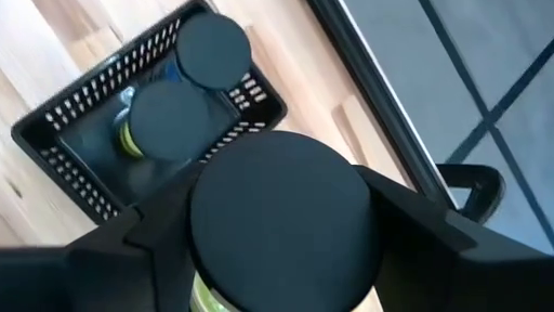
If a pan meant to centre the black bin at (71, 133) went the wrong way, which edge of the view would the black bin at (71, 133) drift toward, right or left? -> left
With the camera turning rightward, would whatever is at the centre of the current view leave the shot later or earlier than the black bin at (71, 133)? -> later
